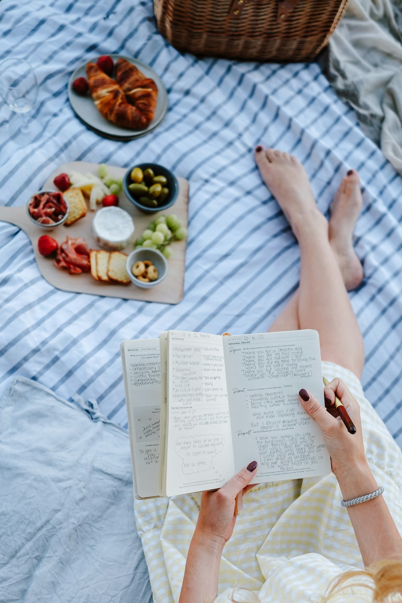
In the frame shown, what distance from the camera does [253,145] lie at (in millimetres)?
1470

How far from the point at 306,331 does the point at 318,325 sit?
358 mm

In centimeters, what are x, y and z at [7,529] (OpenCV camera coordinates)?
(-34, 40, 84)

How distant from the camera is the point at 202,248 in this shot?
4.33ft

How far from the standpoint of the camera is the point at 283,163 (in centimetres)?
141

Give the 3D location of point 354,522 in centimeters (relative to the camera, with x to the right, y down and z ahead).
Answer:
(26, 37, 81)

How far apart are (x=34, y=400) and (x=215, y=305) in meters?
0.50

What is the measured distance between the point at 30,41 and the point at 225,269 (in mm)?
861

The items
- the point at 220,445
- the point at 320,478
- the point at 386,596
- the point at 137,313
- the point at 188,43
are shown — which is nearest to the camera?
the point at 386,596

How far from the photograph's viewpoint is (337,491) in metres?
0.90

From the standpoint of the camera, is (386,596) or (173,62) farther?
(173,62)

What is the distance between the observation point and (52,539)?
85 cm

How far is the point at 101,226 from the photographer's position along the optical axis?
1211 mm

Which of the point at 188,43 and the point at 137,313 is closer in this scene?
the point at 137,313

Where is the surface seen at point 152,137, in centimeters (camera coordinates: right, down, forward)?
(-14, -47, 139)

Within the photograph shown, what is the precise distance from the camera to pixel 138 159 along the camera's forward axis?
1.36 metres

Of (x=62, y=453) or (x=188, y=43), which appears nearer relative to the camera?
(x=62, y=453)

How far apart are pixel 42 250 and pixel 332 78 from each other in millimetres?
1093

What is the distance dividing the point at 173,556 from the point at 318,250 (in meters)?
0.82

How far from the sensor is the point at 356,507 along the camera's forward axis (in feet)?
2.65

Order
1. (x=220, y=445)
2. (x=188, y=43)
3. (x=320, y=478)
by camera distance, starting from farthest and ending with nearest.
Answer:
(x=188, y=43) > (x=320, y=478) > (x=220, y=445)

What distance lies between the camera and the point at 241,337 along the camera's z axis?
79 centimetres

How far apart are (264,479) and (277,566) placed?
6.9 inches
